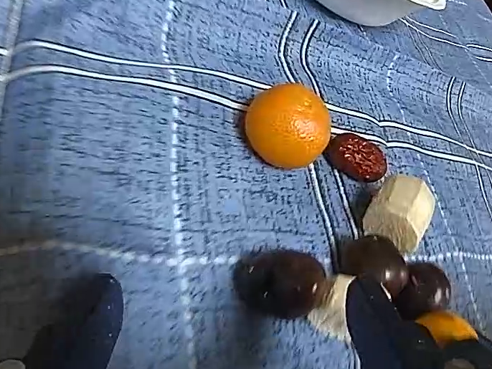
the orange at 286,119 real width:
0.04 meters.
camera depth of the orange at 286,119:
0.17 meters.
